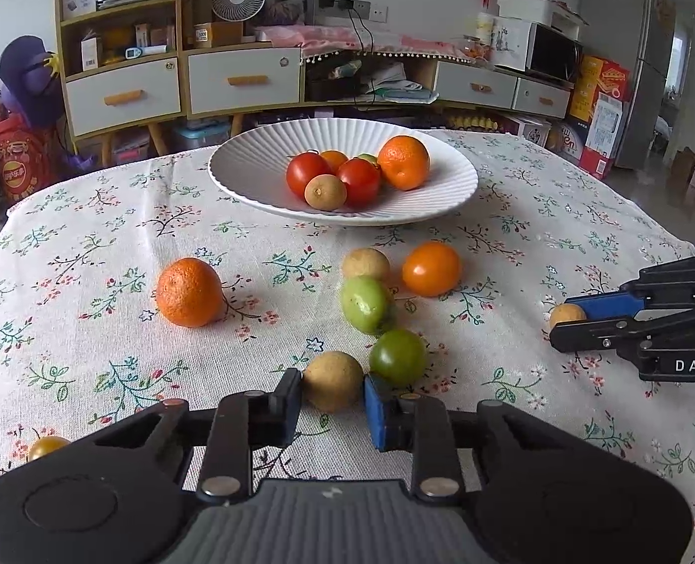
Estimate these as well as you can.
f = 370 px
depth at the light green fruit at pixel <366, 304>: 0.181 m.
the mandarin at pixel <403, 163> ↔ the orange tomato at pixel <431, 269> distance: 0.100 m.
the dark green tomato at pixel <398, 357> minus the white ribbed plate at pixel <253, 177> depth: -0.118 m.
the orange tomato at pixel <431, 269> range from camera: 0.208 m.
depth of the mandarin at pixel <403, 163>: 0.265 m.
